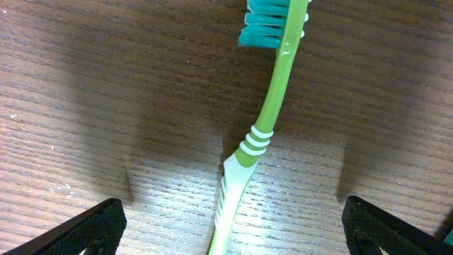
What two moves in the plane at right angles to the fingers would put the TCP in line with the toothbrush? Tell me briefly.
Just 16 millimeters to the right and 72 millimeters up.
